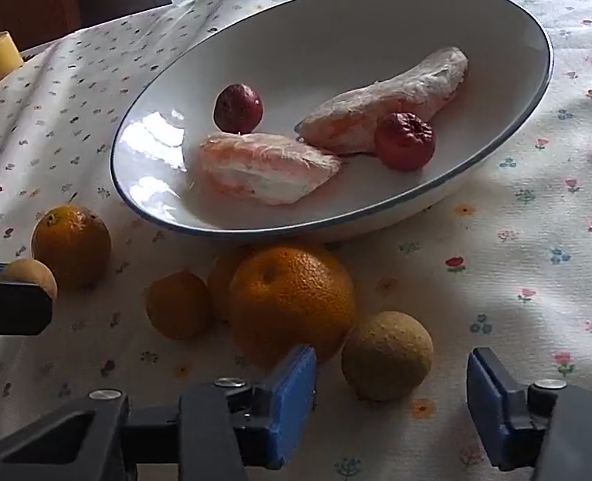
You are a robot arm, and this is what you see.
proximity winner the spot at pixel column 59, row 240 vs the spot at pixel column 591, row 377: spot at pixel column 591, row 377
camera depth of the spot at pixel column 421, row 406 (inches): 6.6
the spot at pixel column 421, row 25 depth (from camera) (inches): 11.6
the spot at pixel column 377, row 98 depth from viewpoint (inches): 9.6
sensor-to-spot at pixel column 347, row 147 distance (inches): 9.9
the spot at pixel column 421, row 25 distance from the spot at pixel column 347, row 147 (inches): 3.9
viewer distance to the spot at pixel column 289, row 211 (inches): 9.5
